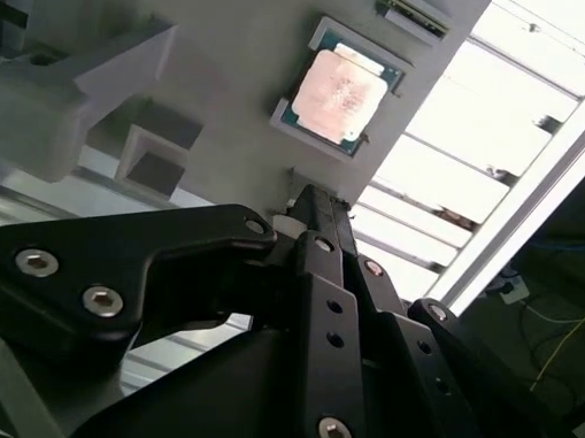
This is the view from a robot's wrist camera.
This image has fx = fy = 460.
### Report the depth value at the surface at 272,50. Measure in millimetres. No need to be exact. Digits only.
255

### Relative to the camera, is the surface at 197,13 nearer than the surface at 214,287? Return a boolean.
false

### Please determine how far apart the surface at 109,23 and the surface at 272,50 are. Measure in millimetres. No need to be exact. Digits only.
91

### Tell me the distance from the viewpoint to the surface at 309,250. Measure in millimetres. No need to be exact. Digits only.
118

